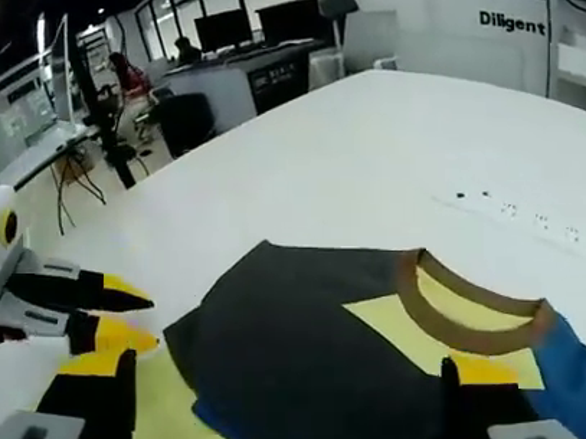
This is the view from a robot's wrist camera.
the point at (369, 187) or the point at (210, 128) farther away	the point at (210, 128)
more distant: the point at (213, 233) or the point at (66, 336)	the point at (213, 233)
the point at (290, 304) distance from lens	23.4 cm
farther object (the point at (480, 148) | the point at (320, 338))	the point at (480, 148)
